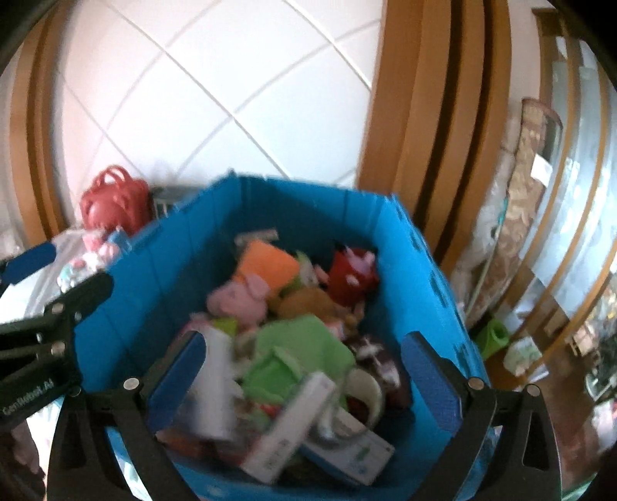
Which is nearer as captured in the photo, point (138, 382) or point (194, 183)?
point (138, 382)

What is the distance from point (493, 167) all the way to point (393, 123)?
0.407 metres

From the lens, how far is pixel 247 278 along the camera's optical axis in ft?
1.400

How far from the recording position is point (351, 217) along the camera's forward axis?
0.555 m

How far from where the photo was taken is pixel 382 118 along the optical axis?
0.577 m

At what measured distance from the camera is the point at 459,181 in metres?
0.636

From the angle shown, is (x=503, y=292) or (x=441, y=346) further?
(x=503, y=292)

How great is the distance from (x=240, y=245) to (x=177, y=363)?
504 mm

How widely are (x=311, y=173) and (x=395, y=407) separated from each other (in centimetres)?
73.2

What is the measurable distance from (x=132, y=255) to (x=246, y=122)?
62.9 centimetres

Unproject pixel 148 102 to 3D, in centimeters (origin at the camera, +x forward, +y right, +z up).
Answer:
(58.1, -56.8, 59.0)

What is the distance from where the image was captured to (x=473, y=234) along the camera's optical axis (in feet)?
2.432

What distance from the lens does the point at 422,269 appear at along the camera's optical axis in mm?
299

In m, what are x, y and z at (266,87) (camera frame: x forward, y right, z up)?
(0.604, -0.119, 0.562)

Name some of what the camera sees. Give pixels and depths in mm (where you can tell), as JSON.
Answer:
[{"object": "tape roll", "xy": [362, 389], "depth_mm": 252}, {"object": "blue bin", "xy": [185, 246], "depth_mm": 354}, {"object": "green cloth", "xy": [300, 347], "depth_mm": 304}, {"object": "long white box", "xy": [289, 427], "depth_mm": 188}, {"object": "rolled rug", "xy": [532, 192]}]

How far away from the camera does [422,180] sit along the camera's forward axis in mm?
646

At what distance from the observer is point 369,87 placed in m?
0.597

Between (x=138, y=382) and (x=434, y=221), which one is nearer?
(x=138, y=382)
